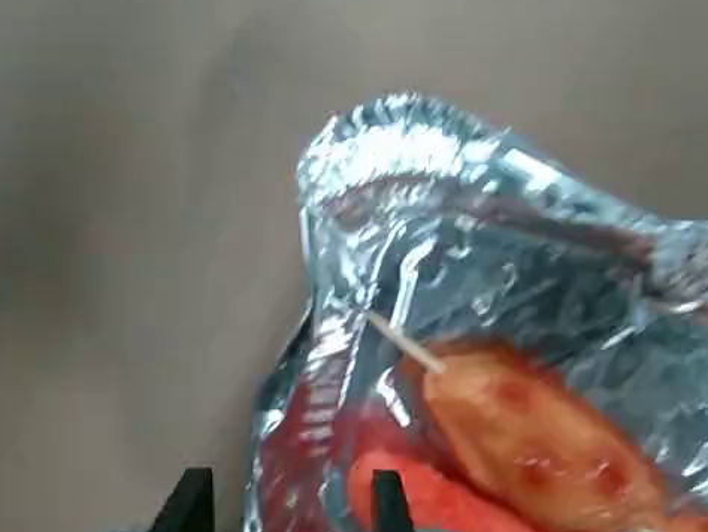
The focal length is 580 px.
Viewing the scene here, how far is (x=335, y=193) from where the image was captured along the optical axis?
14.9 centimetres

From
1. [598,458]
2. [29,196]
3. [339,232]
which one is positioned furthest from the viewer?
[29,196]

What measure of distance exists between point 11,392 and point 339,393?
0.363 ft

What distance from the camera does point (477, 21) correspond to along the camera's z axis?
0.18 metres

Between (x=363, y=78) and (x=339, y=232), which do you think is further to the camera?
(x=363, y=78)

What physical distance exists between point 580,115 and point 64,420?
186 mm

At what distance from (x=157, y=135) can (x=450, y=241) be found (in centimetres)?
9.4

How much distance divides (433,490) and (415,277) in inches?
2.05

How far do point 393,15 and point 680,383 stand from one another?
132mm

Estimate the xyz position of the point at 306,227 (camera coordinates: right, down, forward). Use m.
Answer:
(-0.013, -0.010, 0.157)

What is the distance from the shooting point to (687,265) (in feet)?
0.51

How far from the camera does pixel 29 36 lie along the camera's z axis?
0.17 m

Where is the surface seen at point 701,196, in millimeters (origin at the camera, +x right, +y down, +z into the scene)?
(105, -21, 183)

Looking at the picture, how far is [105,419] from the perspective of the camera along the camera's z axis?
0.18 m

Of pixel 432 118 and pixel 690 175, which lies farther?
pixel 690 175

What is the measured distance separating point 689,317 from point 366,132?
0.332 ft

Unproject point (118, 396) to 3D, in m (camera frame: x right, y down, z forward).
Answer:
(-0.075, 0.042, 0.178)

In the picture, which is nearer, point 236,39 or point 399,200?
point 399,200

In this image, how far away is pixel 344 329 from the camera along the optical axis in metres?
0.15

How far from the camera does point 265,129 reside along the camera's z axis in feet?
0.58

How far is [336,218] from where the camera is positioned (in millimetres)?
148

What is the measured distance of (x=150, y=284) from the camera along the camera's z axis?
17.7 cm

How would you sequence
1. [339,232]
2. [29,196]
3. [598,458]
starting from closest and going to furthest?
[598,458] → [339,232] → [29,196]
